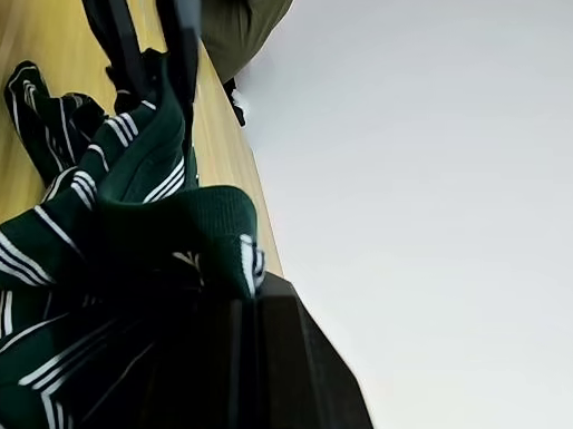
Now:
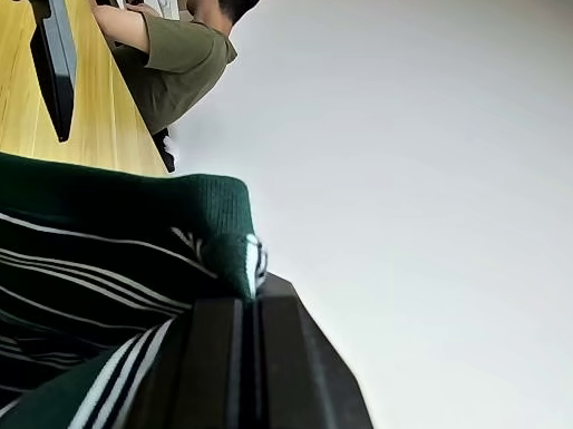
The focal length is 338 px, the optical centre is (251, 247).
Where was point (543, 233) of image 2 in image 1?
out of view
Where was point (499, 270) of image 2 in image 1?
out of view
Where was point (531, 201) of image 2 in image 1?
out of view
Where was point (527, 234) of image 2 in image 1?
out of view
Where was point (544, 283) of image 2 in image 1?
out of view
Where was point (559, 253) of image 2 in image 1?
out of view
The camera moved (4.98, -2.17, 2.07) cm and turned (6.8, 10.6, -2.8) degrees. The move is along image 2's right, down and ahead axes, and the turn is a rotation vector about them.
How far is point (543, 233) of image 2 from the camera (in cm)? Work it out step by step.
Match in image 1: out of view, so can't triangulate
Depth by eye ≈ 93.7 cm
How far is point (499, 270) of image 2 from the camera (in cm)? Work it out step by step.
Match in image 1: out of view, so can't triangulate
Depth by eye ≈ 90.0 cm
